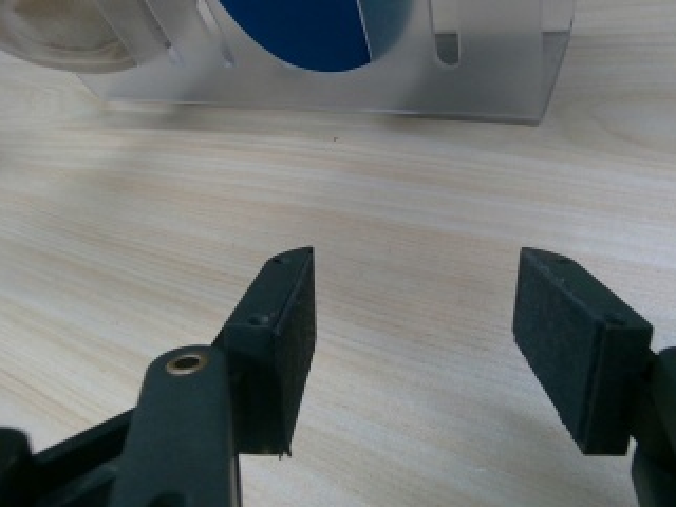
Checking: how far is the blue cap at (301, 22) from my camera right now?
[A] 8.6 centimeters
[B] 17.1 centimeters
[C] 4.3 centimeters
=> [B]
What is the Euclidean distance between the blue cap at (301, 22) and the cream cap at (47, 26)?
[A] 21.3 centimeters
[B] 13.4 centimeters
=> [B]
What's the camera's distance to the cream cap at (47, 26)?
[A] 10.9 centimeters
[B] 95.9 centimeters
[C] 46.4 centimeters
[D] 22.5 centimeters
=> [D]
